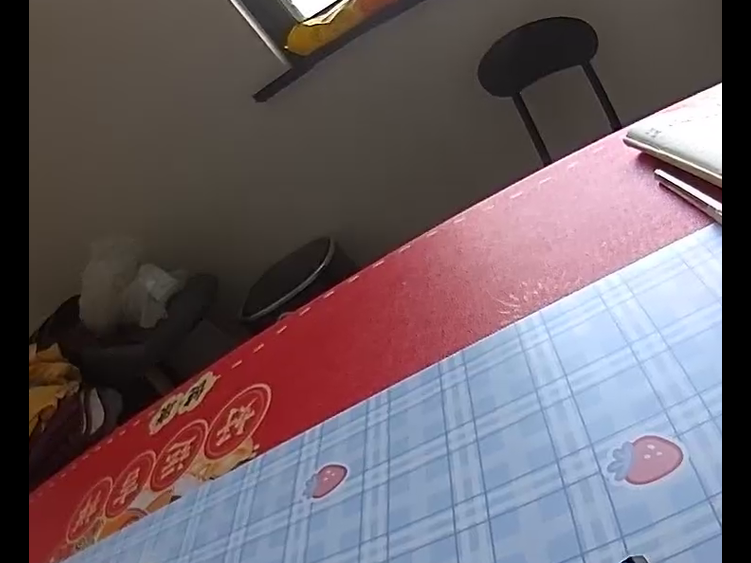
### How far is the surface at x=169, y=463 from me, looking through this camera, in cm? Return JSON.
{"result_cm": 47.4}

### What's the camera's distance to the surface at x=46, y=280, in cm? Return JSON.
{"result_cm": 133.0}

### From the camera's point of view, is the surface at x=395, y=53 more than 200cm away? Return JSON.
{"result": false}

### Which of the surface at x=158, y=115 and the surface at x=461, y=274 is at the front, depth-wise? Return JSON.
{"result": "surface at x=461, y=274"}

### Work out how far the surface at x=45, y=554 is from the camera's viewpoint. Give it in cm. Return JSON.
{"result_cm": 49.5}

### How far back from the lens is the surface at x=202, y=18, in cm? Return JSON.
{"result_cm": 110.2}

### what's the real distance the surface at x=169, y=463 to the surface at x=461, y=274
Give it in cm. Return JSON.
{"result_cm": 29.6}

